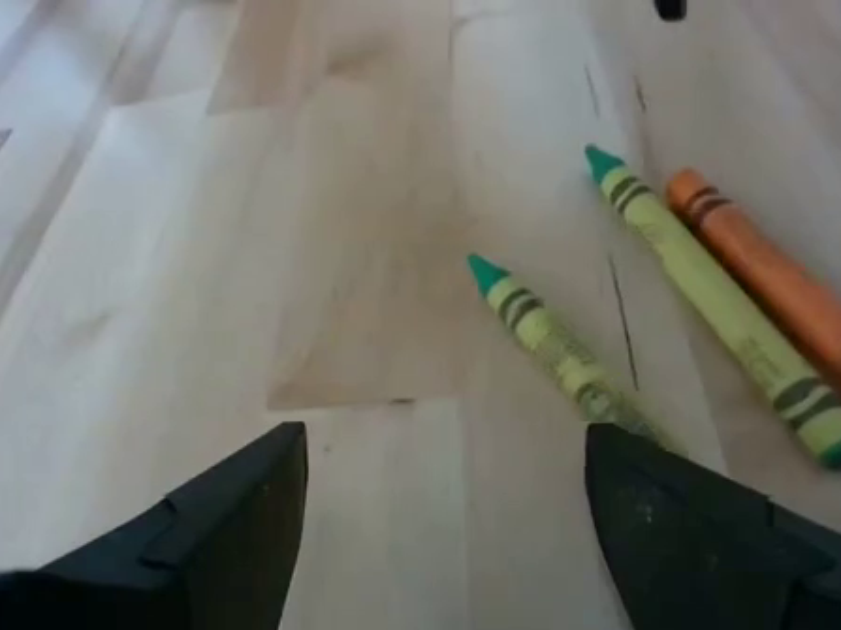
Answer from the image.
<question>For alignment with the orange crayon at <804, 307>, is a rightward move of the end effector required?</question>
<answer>Yes.</answer>
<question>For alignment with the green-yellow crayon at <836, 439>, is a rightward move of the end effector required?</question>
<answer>Yes.</answer>
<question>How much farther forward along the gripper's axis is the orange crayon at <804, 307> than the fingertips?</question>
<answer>~13mm.</answer>
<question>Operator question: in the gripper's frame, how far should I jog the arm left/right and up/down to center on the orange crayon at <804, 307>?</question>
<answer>67mm right, then 23mm up.</answer>
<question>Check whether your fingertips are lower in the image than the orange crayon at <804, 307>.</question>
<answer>Yes.</answer>
